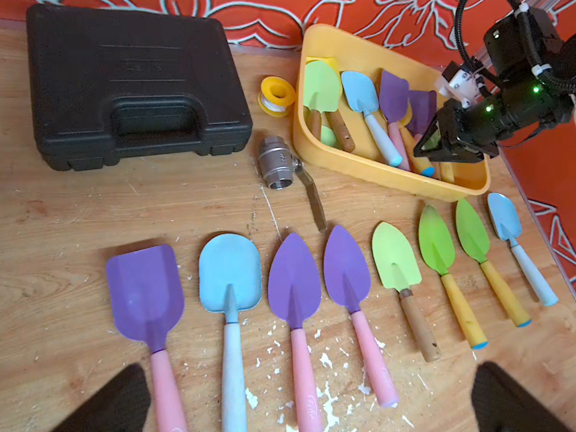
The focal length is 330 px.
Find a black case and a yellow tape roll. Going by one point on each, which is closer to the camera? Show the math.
Black case: at (137, 88), depth ~ 39.0 cm
Yellow tape roll: at (278, 93), depth ~ 54.1 cm
Compare the depths: 39.0 < 54.1
Answer: black case
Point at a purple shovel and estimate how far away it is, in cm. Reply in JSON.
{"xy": [294, 289], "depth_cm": 42.4}
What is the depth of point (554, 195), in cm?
72.1
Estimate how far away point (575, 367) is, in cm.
55.2
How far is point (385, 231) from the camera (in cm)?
51.7
